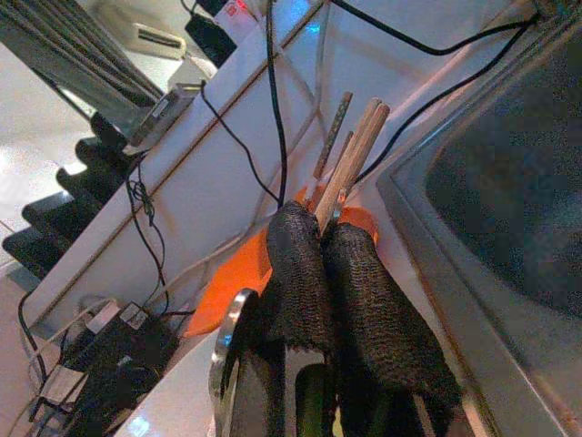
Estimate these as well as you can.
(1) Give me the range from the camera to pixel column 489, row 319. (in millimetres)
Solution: 155 mm
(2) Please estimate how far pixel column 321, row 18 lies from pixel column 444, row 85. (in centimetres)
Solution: 16.3 cm
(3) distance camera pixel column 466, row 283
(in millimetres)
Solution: 185 mm
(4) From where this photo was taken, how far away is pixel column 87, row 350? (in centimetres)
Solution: 50.9 cm
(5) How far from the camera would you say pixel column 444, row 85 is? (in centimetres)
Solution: 43.0 cm
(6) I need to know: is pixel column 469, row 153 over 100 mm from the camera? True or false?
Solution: true
